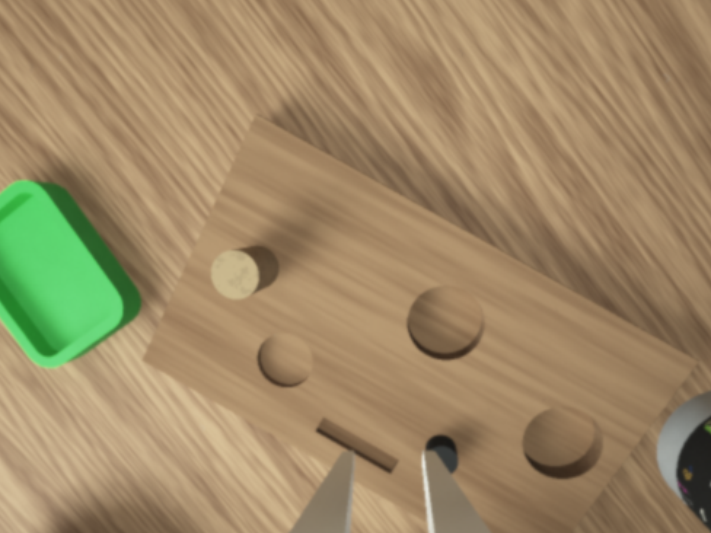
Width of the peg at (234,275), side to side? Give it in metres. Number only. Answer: 0.02
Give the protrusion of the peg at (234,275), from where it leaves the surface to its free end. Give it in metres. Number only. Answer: 0.02
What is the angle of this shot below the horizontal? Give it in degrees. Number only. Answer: 79
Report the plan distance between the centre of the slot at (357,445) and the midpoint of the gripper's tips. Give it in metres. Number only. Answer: 0.04
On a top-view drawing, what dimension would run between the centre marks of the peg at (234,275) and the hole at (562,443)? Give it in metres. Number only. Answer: 0.15
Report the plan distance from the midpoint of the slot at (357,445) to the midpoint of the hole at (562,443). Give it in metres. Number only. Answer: 0.09
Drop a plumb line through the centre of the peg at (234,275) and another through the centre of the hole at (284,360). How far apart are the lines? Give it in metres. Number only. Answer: 0.04
